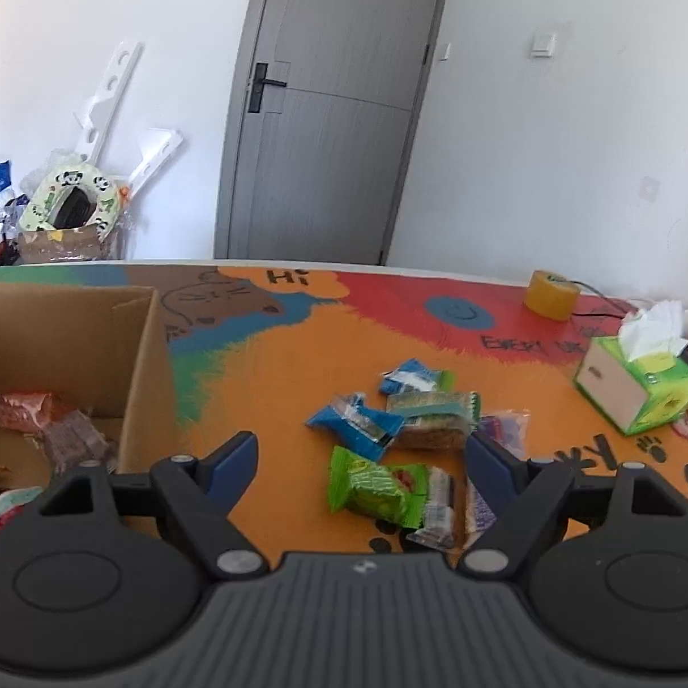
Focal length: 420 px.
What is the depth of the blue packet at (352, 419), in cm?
29.7
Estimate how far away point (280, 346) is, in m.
0.382
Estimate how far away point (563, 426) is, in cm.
35.1
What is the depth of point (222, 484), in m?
0.109
